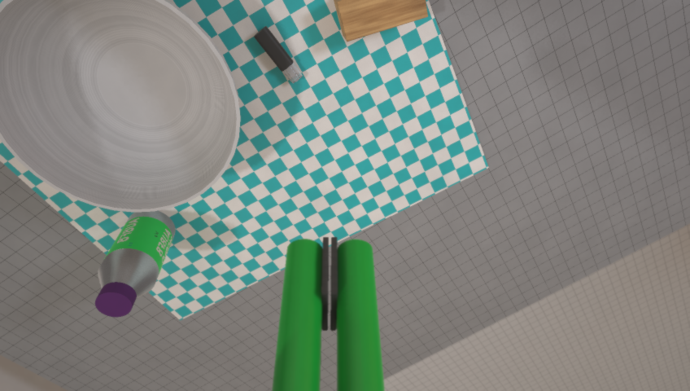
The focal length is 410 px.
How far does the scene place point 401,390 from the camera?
2165mm

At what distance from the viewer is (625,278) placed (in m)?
1.935

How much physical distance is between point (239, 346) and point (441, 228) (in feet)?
1.074

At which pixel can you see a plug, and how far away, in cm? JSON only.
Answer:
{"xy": [277, 54], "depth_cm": 37.0}

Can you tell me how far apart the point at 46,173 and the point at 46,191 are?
0.323 feet

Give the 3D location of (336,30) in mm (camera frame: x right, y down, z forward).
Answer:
(-8, -153, 378)

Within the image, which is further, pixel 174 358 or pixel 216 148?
pixel 174 358

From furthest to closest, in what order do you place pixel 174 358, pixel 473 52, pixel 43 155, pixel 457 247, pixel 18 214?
pixel 174 358
pixel 457 247
pixel 18 214
pixel 473 52
pixel 43 155

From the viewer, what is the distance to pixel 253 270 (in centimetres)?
50.7

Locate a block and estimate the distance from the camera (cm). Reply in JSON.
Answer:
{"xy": [376, 15], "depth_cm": 34.5}

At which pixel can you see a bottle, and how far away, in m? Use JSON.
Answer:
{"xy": [133, 261], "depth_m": 0.377}

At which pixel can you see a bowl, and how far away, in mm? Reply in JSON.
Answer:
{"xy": [115, 100], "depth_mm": 381}

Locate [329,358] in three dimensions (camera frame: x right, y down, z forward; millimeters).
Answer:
(-23, 245, 613)

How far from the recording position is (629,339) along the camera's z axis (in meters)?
2.188

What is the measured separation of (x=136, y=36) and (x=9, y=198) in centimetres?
23.0

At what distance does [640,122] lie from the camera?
0.472 m

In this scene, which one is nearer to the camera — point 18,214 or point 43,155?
point 43,155

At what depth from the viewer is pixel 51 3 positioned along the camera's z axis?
0.305 m

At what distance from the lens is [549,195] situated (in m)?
0.510

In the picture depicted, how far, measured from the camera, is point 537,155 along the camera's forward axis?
47.8 cm

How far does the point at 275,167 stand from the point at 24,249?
0.299 meters
